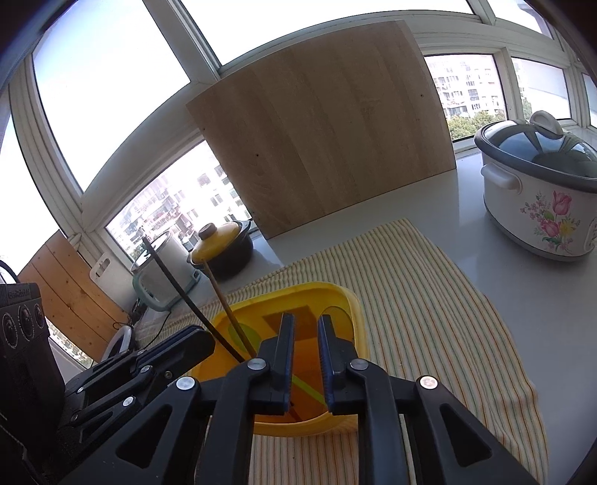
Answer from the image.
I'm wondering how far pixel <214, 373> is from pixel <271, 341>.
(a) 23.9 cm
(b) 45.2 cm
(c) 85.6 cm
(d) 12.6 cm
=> d
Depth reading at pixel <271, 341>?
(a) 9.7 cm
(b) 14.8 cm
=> a
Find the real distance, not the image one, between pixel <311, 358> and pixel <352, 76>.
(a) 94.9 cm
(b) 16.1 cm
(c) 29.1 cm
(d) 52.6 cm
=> d
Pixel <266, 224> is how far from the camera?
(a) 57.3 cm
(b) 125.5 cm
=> a
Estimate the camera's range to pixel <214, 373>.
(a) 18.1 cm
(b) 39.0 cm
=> a
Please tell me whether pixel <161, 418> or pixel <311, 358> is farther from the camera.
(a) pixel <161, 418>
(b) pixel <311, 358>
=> b
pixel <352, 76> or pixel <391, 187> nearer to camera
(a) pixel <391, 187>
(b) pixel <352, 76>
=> b
